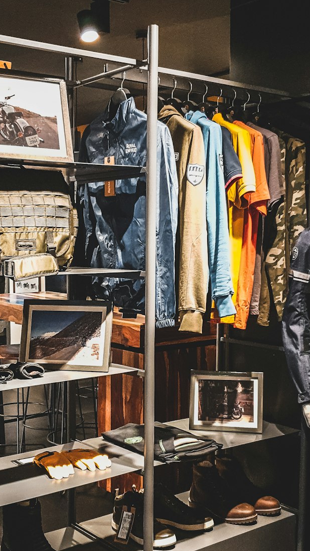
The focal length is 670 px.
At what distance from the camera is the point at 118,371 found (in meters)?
2.53

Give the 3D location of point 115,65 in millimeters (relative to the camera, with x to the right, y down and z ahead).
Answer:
(-325, -1719, 5620)

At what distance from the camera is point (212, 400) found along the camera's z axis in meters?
2.97

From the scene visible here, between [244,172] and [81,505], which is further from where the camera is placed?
[81,505]

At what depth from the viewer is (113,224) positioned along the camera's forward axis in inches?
108

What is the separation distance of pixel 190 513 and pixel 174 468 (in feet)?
4.03

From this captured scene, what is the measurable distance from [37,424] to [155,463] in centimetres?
347

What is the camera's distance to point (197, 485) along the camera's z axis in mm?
2951

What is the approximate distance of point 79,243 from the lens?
2881 millimetres

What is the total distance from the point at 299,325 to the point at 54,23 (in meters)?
3.04

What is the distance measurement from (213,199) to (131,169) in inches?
16.7

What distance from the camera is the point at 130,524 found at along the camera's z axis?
8.59 feet

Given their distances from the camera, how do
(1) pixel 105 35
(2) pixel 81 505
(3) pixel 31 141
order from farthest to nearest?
(1) pixel 105 35
(2) pixel 81 505
(3) pixel 31 141

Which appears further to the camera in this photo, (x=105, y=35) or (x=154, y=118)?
(x=105, y=35)

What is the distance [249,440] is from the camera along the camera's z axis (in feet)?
9.27

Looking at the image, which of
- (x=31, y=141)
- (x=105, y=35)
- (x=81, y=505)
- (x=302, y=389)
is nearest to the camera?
(x=31, y=141)

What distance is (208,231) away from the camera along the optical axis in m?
2.69

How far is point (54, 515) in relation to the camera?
3917 millimetres

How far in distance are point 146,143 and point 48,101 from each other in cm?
37

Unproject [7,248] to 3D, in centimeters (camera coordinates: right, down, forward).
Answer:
(-47, -9, 214)

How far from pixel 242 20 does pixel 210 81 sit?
0.89 m

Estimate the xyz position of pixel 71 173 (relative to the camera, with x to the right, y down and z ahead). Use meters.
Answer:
(-0.33, -0.41, 2.70)

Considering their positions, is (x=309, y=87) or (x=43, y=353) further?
(x=309, y=87)
